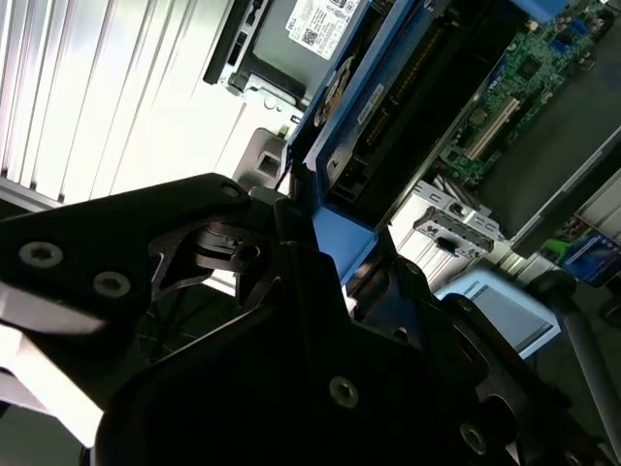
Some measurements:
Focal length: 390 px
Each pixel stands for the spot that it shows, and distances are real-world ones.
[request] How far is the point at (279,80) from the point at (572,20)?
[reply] 348 mm
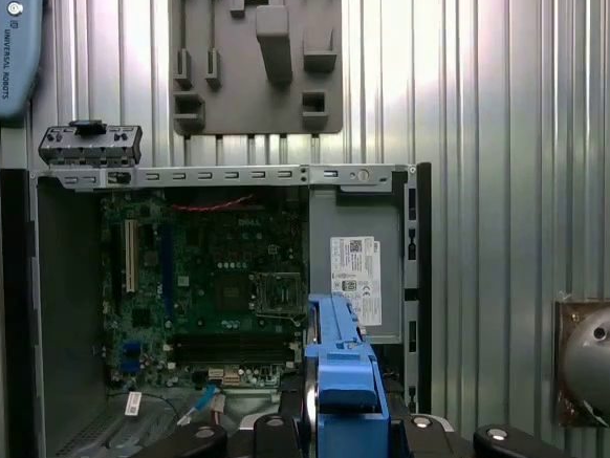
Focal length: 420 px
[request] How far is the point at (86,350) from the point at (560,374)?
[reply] 567 mm
